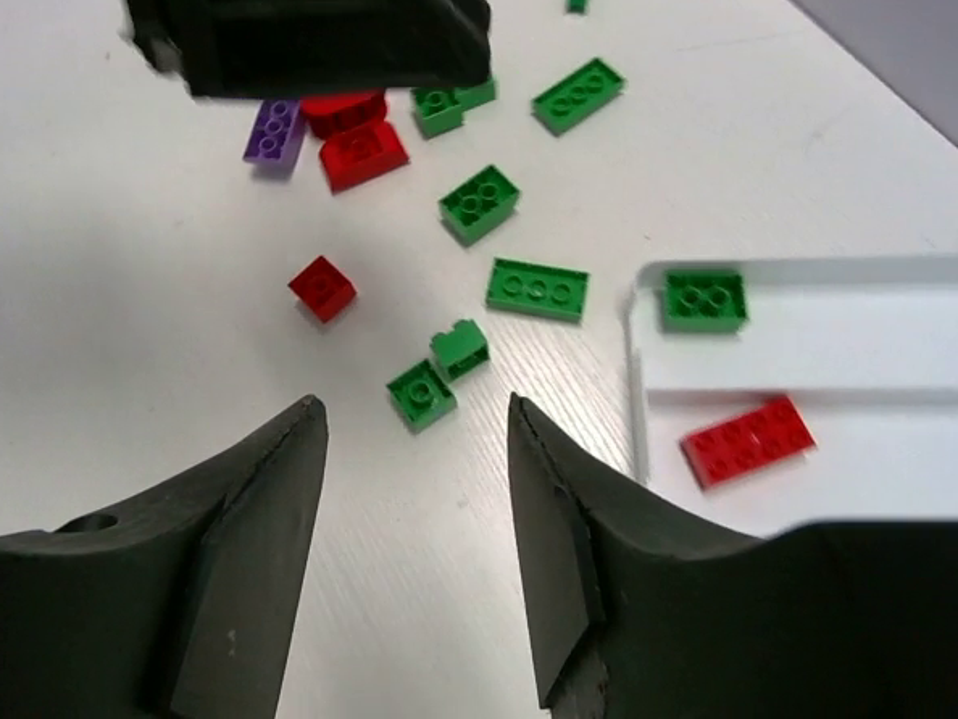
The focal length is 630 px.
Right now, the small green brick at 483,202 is 12.2 in from the gripper tips.
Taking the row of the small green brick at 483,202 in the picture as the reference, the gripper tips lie below it.
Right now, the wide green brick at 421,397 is 9.8 in from the gripper tips.
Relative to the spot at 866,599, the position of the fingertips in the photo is higher.
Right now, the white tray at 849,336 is 13.9 in from the gripper tips.
